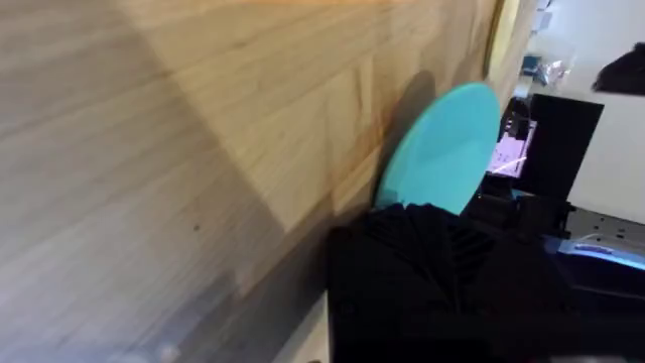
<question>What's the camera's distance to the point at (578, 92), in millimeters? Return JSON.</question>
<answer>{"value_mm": 2120}</answer>
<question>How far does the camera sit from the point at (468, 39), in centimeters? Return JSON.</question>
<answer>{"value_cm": 29.1}</answer>
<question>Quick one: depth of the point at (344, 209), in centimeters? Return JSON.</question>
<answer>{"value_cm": 16.1}</answer>
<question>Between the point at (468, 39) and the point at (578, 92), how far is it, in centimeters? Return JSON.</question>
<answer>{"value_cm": 233.1}</answer>
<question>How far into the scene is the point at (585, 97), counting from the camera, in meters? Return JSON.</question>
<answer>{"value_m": 2.113}</answer>
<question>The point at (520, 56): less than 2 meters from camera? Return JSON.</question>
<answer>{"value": true}</answer>
